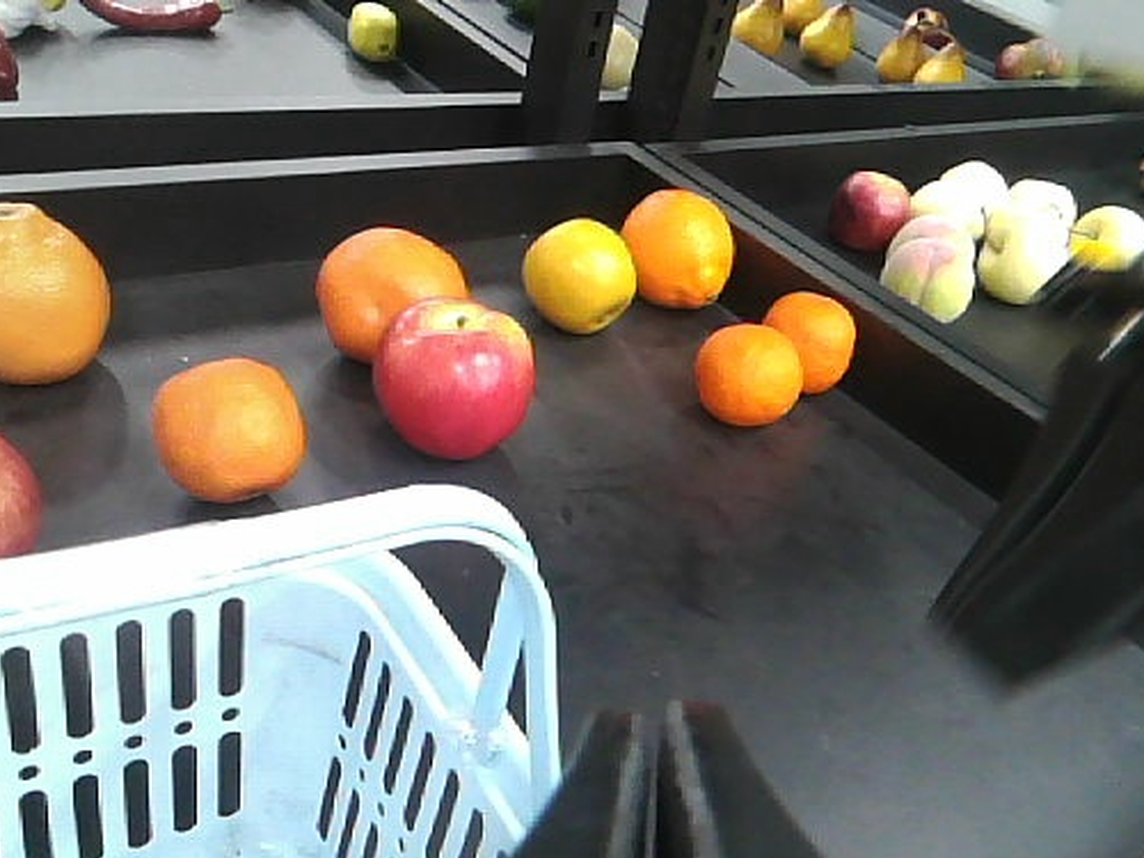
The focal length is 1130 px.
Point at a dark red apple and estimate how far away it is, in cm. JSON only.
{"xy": [872, 200], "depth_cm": 109.9}
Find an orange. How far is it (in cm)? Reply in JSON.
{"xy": [227, 412], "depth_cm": 57.5}
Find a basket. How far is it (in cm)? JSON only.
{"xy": [232, 721], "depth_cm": 42.3}
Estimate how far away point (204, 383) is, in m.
0.580
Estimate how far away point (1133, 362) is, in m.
0.241
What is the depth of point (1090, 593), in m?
0.245
